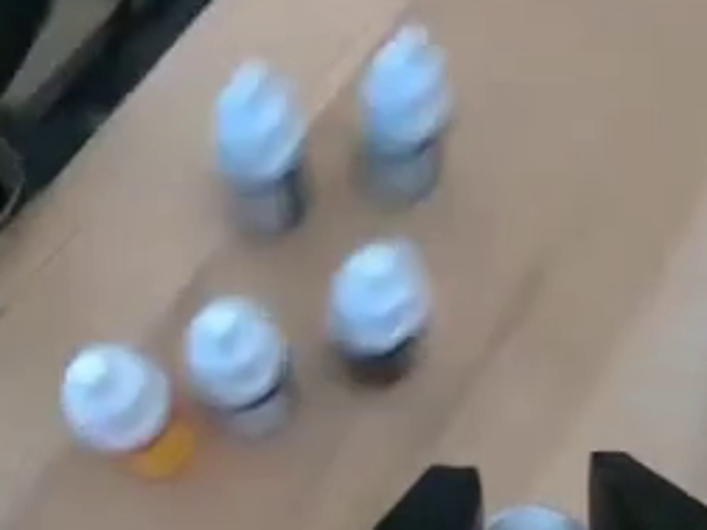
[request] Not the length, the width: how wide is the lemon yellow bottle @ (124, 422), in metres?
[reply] 0.019 meters
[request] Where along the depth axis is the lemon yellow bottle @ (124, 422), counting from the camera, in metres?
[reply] 0.167 meters
